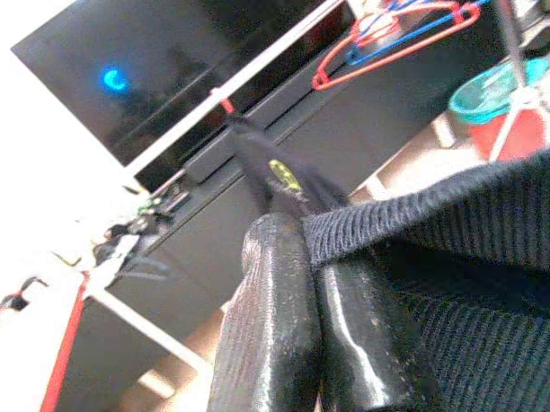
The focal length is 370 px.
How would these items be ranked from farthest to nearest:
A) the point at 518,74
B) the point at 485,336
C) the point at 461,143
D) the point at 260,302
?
1. the point at 461,143
2. the point at 518,74
3. the point at 485,336
4. the point at 260,302

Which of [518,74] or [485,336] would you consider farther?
[518,74]

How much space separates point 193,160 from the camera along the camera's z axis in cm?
105.5

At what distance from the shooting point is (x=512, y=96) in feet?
2.997

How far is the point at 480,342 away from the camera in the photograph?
80mm

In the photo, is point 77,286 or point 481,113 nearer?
point 77,286

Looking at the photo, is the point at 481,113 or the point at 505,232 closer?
the point at 505,232

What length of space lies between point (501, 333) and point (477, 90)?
3.976 feet

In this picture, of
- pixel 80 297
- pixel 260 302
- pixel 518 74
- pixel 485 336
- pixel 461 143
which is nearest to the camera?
pixel 260 302

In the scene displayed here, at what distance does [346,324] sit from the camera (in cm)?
5.6

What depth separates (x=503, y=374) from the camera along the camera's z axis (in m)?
0.077

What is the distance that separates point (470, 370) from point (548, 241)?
0.035 meters

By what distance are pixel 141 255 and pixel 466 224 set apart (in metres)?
0.970

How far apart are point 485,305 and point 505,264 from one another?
0.012 metres

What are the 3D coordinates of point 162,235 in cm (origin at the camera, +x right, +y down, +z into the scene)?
(-29.8, 7.8, 95.1)

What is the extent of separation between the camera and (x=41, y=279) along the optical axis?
107.1cm

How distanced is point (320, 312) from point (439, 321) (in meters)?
0.040

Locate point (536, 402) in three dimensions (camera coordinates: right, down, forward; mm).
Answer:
(55, 41, 74)

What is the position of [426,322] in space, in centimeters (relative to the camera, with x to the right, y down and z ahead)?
(3.6, 2.8, 8.4)

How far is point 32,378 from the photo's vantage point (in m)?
0.526

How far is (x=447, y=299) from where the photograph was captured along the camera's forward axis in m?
0.085

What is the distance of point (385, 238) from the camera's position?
0.063 m

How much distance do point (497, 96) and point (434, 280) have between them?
1130 mm
